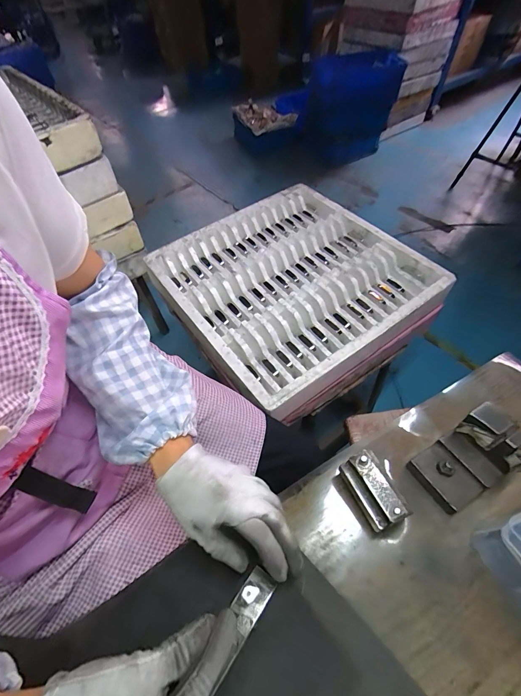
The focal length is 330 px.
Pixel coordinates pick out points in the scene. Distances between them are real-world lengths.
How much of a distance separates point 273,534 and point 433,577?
0.556 ft

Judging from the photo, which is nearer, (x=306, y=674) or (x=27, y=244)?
(x=27, y=244)

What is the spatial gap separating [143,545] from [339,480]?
0.26m

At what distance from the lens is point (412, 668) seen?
0.944 ft

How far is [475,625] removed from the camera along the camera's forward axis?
306mm

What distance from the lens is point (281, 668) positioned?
28.6 cm

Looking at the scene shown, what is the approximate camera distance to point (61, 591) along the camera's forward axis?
14.04 inches

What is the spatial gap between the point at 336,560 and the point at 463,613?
0.383ft

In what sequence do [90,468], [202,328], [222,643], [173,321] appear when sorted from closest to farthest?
[222,643], [90,468], [202,328], [173,321]

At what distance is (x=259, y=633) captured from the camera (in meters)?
0.29

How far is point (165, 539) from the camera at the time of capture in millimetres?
413

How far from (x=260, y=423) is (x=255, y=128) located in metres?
2.60

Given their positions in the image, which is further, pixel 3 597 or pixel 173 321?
pixel 173 321

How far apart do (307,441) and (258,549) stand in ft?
0.98

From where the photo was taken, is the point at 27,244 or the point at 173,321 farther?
the point at 173,321

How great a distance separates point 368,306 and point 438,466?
0.47 meters

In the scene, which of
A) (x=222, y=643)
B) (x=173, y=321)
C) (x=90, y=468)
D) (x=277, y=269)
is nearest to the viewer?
(x=222, y=643)

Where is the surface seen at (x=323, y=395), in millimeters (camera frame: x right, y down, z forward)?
(138, 105, 727)

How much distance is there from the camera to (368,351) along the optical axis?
2.349 ft

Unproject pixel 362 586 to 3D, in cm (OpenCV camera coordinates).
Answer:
(10.0, 23.3, 32.4)

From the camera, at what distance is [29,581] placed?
1.173 ft

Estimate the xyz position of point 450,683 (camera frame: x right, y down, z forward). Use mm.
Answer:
(161, 285, 284)

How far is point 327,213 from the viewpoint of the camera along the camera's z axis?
3.183ft
